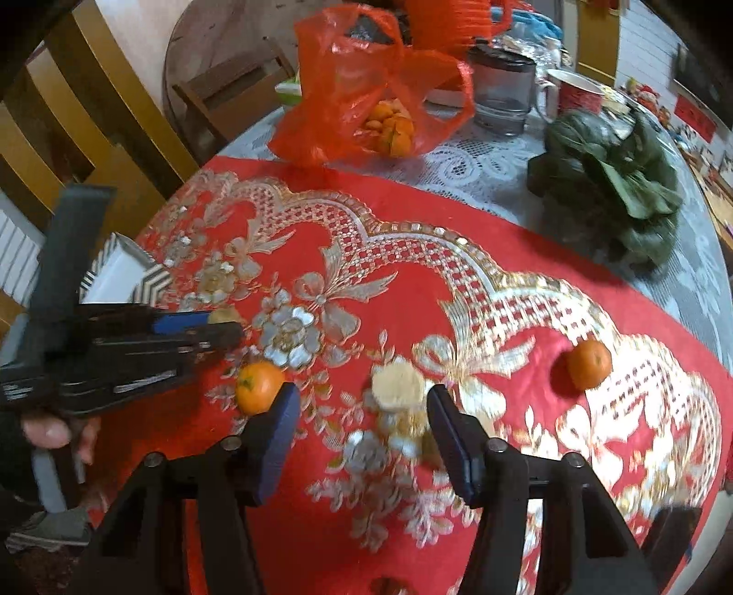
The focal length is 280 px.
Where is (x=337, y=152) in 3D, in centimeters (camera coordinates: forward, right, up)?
(24.7, -2.4, 16.4)

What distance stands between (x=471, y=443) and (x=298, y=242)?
213mm

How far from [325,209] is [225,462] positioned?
23.1 centimetres

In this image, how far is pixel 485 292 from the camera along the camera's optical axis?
0.595 feet

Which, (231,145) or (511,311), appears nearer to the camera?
(511,311)

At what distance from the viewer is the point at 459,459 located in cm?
7.6

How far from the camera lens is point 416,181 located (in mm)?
254

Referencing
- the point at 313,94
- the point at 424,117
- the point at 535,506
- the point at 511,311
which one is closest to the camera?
the point at 535,506

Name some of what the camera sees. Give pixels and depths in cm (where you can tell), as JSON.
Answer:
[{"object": "red mug", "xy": [577, 96]}, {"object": "red plastic bag", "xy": [348, 92], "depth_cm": 16.5}, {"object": "glass jar", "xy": [502, 101]}]

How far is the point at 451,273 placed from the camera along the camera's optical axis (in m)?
0.193

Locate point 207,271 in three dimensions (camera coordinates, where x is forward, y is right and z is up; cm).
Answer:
(25.3, -15.7, 4.5)

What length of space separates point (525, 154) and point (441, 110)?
0.149 metres

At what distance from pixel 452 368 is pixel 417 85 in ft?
0.917

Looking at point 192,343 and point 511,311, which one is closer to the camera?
point 192,343

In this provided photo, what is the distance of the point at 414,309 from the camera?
0.187 m

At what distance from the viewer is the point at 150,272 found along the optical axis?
232 mm

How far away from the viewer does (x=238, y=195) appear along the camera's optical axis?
11.88 inches

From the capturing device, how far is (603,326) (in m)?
0.148
